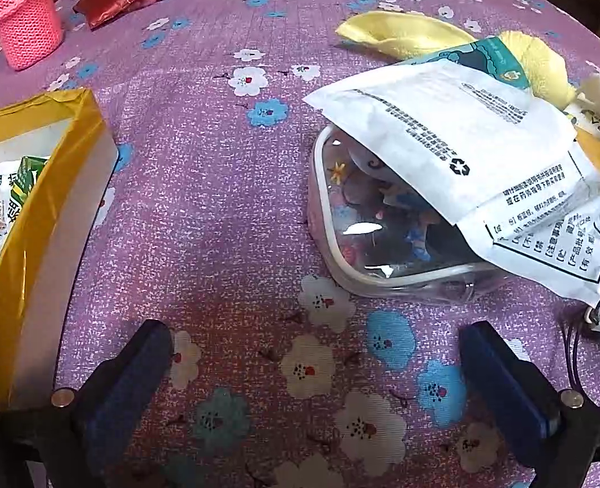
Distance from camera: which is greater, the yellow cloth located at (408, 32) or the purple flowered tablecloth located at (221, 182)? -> the yellow cloth
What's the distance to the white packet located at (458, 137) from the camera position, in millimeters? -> around 94 millimeters
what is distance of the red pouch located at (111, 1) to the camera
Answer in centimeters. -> around 29 centimeters
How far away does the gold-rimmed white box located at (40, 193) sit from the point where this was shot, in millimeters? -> around 99 millimeters
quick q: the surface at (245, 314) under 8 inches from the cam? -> yes
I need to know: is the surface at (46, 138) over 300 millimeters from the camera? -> no
